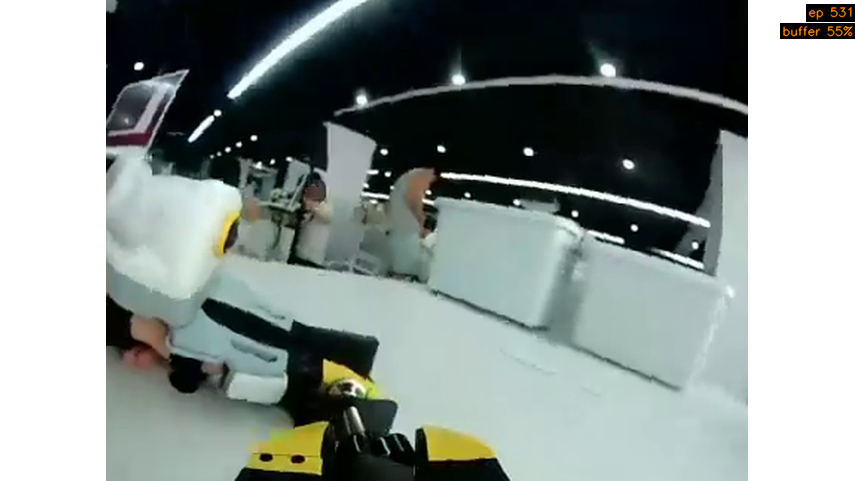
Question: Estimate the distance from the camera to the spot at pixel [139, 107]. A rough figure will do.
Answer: The depth is 50 cm.

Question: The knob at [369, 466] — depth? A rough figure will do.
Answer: Close to 8 cm.

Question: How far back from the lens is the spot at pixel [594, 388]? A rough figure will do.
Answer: Maybe 39 cm.

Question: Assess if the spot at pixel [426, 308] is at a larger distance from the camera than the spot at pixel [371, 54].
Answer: no

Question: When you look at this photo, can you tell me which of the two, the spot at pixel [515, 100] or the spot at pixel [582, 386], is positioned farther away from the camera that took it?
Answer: It's the spot at pixel [515, 100].

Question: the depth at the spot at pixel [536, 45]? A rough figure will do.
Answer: Depth: 246 cm.

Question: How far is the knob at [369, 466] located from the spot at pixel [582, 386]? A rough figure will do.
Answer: About 41 cm apart.

